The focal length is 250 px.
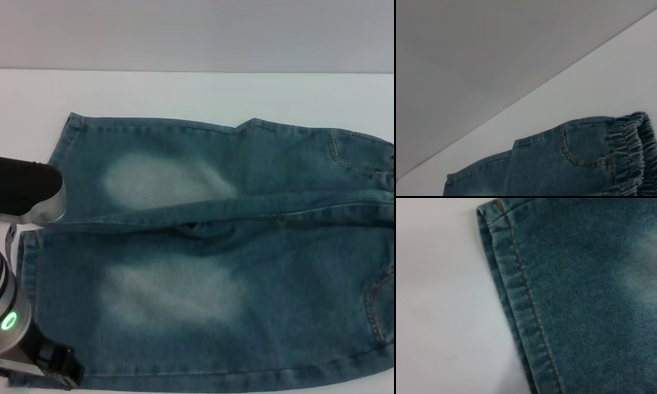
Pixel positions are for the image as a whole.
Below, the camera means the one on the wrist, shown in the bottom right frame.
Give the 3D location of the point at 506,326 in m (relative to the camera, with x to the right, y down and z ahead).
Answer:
(-0.013, 0.023, 0.196)

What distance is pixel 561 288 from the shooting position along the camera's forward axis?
19.2 cm

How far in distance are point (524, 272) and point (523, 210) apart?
46 millimetres

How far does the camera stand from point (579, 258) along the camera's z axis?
0.630 ft

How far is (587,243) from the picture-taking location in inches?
7.56

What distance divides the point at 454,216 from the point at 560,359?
5.51 inches

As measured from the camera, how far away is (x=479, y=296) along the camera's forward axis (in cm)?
19.7

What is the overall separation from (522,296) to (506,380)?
66 millimetres

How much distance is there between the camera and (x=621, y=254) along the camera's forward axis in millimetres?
190

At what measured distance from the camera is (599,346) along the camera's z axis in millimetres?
189

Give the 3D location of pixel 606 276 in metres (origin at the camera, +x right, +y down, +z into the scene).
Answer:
(0.063, -0.016, 0.191)

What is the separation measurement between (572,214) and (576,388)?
132 mm

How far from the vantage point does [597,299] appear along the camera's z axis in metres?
0.191

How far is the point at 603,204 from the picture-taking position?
19.2 centimetres
